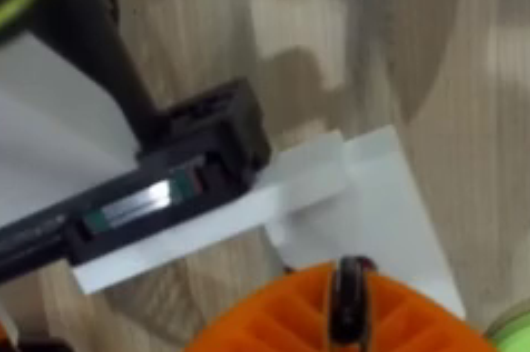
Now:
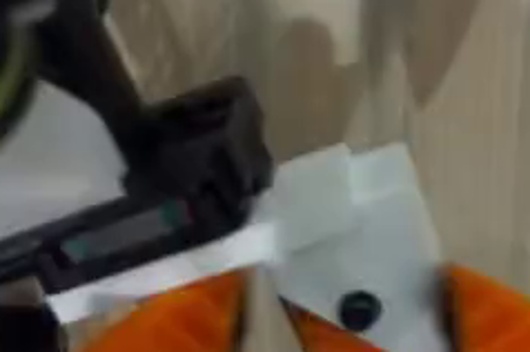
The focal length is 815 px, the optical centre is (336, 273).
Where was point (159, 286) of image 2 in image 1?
[176, 253]
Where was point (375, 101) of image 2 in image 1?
[363, 116]
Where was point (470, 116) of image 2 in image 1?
[452, 130]
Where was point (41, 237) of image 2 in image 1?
[65, 212]
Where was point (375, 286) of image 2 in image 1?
[373, 252]
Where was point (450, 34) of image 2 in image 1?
[428, 55]
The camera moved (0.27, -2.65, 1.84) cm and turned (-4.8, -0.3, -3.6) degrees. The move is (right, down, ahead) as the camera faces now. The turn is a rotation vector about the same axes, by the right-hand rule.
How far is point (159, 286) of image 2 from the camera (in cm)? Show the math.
Match in image 1: (176, 253)
Lens distortion: small
Corrected for the turn = (176, 253) rotated by (4.8, 0.3, 3.6) degrees = (183, 175)
Disparity in y = 175 - 286 = -111 px
Pixels from centre = 175 - 273 = -98 px
Depth = (focal length * move down - pixels from centre * move ahead) / disparity = (815 * (-2.65) - (-98) * 1.84) / (-111) = (-2159.75 - (-180.32)) / (-111) = -1979.43 / (-111) = 17.8 cm
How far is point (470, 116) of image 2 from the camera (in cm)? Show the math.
Match in image 1: (452, 130)
Lens distortion: small
Corrected for the turn = (452, 130) rotated by (4.8, 0.3, 3.6) degrees = (470, 66)
Disparity in y = 66 - 116 = -50 px
Pixels from centre = 66 - 273 = -207 px
Depth = (focal length * move down - pixels from centre * move ahead) / disparity = (815 * (-2.65) - (-207) * 1.84) / (-50) = (-2159.75 - (-380.88)) / (-50) = -1778.87 / (-50) = 35.6 cm
